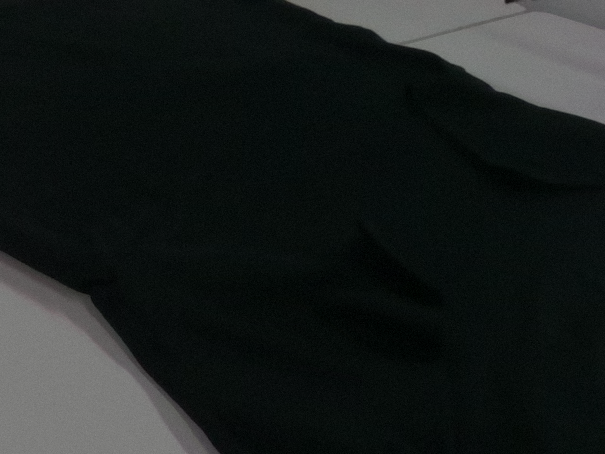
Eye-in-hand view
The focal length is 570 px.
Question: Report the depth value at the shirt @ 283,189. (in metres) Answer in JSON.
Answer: {"result_m": 0.380}

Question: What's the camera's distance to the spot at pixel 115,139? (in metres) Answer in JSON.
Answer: {"result_m": 0.405}

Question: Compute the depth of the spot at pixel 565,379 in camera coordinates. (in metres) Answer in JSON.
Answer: {"result_m": 0.275}

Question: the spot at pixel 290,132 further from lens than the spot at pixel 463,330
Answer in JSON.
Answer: {"result": true}

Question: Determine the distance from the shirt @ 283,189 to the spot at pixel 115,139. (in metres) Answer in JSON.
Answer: {"result_m": 0.125}

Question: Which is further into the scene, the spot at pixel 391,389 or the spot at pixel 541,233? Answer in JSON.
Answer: {"result": "spot at pixel 541,233"}

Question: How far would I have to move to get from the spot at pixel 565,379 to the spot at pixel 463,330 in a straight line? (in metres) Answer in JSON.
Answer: {"result_m": 0.050}

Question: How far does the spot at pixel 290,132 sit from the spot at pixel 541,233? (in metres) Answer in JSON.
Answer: {"result_m": 0.195}

